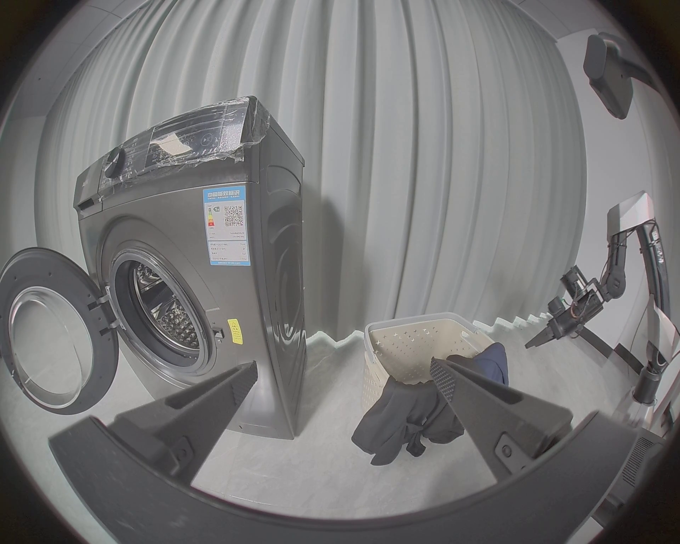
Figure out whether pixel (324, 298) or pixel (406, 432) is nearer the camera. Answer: Pixel (406, 432).
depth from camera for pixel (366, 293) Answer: 37.1 inches.
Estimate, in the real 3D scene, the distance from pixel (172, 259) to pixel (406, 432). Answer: 23.5 inches.
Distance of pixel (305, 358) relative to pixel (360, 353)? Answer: 11.8 inches.
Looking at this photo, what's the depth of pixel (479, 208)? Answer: 29.6 inches.
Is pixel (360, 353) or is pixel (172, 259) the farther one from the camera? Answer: Pixel (360, 353).
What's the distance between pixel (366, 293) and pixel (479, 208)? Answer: 28.8 inches.
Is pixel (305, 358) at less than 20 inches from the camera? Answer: No.
